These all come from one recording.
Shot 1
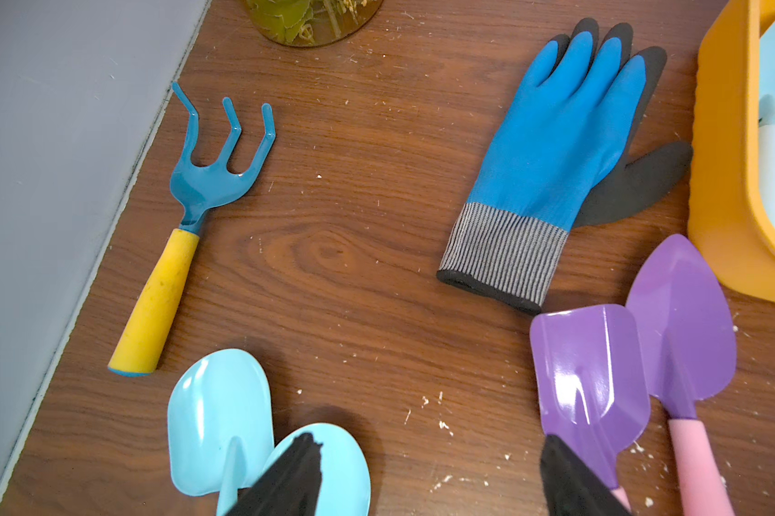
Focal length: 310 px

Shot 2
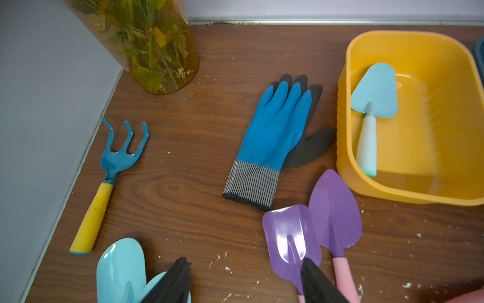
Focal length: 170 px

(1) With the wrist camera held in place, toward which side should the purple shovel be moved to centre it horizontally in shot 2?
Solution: Left
